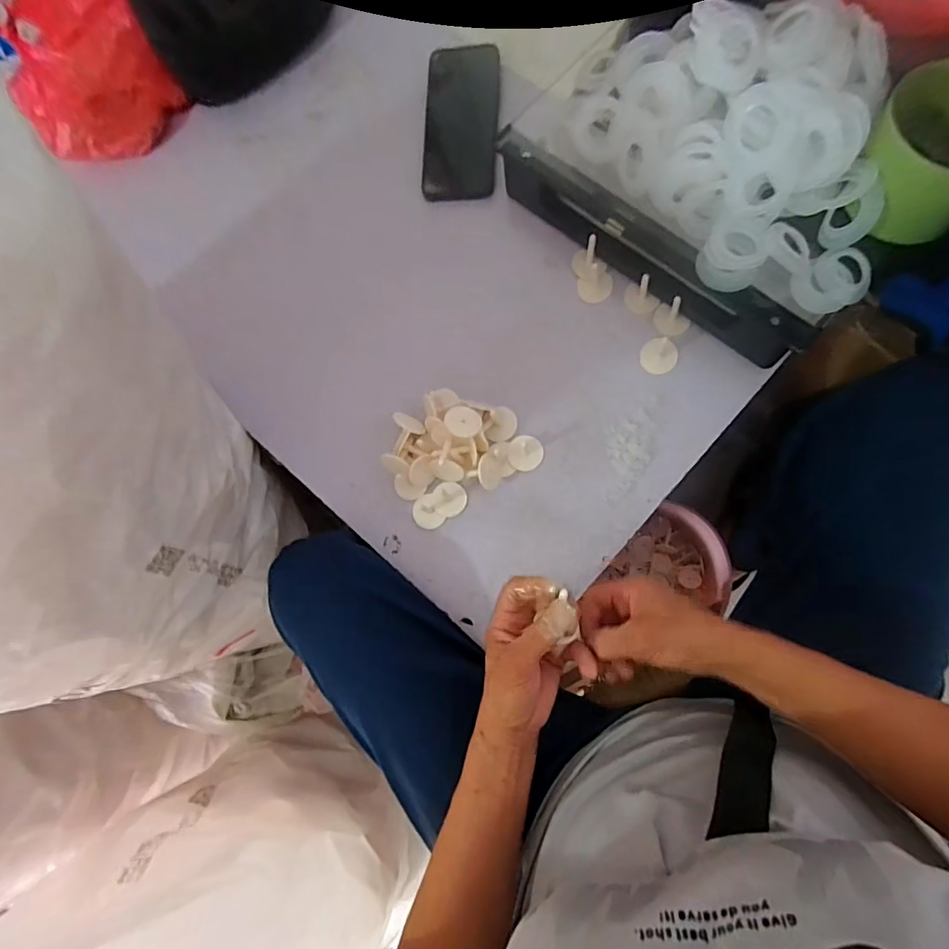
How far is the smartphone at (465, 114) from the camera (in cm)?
53.1
